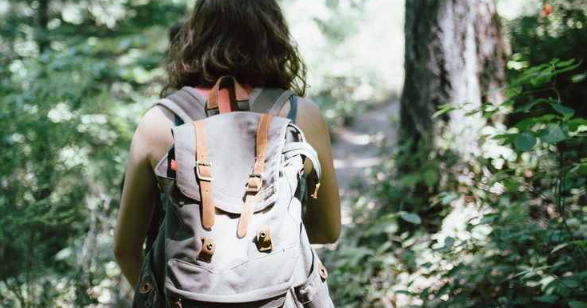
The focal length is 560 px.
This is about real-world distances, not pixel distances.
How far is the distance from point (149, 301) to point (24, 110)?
3.38 metres

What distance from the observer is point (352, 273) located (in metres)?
4.20

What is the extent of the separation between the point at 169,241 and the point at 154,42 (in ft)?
27.0

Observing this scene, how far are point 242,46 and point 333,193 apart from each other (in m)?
0.58

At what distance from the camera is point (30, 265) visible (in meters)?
3.39

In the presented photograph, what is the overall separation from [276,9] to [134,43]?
740cm

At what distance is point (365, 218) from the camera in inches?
200

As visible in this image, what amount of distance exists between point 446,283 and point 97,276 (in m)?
2.26

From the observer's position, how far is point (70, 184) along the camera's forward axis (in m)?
4.57

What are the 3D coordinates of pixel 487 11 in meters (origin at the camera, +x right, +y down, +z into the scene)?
(1.42, -1.06, 4.40)

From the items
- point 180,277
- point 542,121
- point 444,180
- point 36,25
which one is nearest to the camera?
point 180,277

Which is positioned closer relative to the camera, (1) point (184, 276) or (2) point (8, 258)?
(1) point (184, 276)

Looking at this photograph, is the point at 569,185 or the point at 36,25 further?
the point at 36,25

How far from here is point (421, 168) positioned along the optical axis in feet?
14.0

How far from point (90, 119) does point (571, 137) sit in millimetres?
4510

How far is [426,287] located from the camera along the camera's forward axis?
3095 millimetres

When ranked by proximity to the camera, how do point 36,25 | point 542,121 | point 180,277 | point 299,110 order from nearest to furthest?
point 180,277 < point 299,110 < point 542,121 < point 36,25

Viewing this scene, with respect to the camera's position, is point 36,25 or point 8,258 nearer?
point 8,258

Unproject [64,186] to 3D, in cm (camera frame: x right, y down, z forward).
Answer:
(-195, 27, 452)

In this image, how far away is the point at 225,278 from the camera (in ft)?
4.68

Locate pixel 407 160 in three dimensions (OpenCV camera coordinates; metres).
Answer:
(0.85, 0.05, 4.38)

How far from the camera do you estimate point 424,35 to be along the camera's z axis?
440cm

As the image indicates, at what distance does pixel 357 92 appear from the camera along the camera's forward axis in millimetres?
14329
